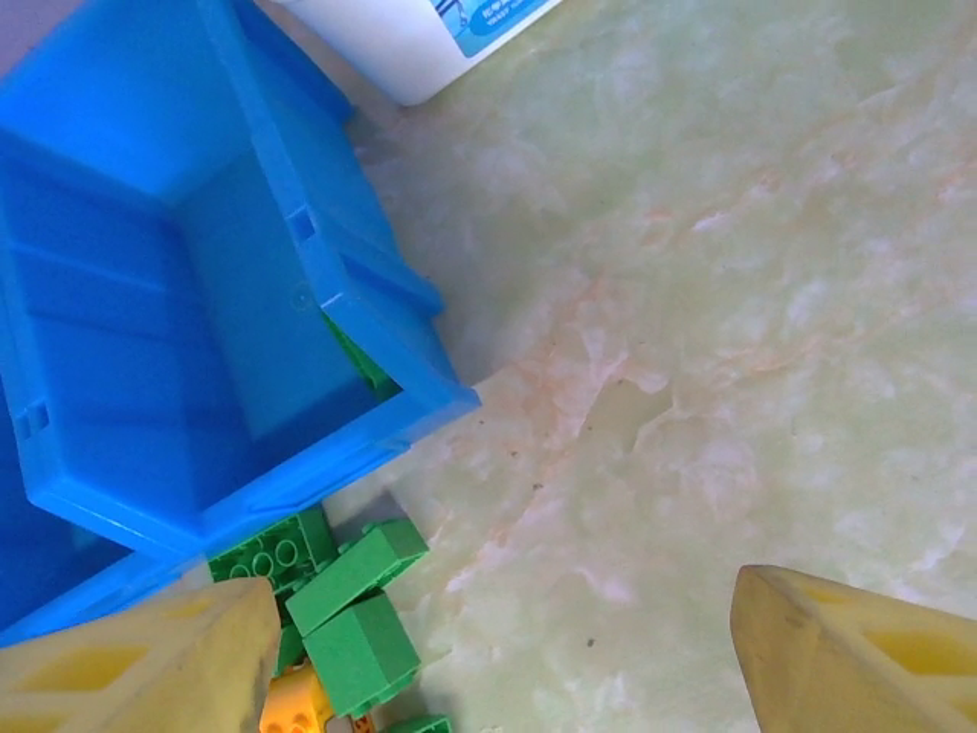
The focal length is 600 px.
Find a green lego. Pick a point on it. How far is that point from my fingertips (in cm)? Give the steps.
Where the fingertips would meet: pixel (503, 600), depth ~ 9.3 cm
Green lego: pixel (364, 657), depth ~ 26.4 cm
Forward = object depth - fingertip depth = 26.4 - 9.3 = 17.1 cm
Right of the fingertips ~ -5.9 cm
Down from the fingertips ~ 9.3 cm
Total distance = sqrt(forward**2 + right**2 + down**2) = sqrt(17.1**2 + (-5.9)**2 + 9.3**2) = 20.3 cm
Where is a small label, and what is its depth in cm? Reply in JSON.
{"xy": [477, 23], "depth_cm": 28.9}
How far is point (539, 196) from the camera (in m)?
0.300
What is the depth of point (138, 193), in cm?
36.0
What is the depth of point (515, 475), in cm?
28.5
